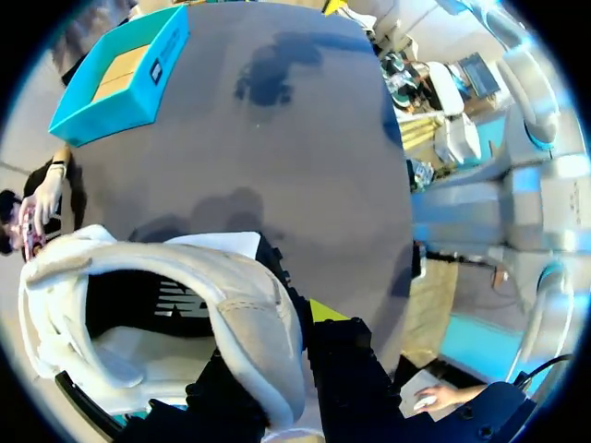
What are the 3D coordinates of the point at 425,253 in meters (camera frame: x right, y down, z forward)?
(0.803, 0.168, 0.997)

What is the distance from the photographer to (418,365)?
150.6 centimetres

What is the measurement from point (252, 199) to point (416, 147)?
181.3cm

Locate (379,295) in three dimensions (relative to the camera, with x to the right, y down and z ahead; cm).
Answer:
(21.6, 17.6, 43.6)

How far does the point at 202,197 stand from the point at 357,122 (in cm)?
40.4

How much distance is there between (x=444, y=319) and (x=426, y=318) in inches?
18.72

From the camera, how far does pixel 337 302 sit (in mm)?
407

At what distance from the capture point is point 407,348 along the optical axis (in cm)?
142.6

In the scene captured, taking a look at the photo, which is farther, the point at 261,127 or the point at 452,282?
the point at 452,282

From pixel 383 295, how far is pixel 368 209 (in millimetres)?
223

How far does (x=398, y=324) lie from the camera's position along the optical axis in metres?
0.456

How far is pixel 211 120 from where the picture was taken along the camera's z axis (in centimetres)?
34.2

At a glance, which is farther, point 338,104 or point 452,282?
point 452,282

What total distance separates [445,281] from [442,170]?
50.49 inches

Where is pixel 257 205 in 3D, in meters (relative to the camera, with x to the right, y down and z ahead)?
(-0.070, -0.039, 0.367)

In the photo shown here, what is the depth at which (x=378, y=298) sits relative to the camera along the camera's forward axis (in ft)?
1.426

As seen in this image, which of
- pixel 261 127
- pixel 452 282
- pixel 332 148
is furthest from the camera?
pixel 452 282

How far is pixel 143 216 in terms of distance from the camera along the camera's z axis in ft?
1.010

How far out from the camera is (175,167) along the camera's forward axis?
0.326 m

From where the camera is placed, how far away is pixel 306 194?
1.283 ft

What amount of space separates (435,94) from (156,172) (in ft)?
4.647

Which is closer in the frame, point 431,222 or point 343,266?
point 343,266

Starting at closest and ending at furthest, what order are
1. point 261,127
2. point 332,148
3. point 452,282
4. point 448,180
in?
point 261,127
point 332,148
point 448,180
point 452,282
